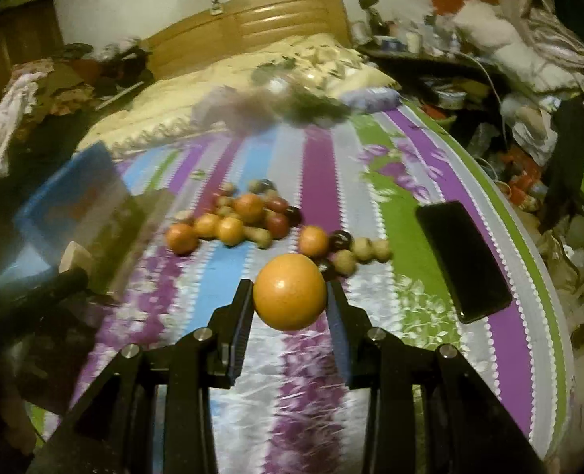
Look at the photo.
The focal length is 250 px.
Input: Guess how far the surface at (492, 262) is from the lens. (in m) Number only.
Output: 0.208
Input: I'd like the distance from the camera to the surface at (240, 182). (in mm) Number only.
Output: 424
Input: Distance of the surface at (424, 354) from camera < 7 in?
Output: yes
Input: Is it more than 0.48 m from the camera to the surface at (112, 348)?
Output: no
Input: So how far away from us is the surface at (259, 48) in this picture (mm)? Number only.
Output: 1219
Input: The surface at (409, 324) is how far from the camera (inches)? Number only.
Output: 7.9
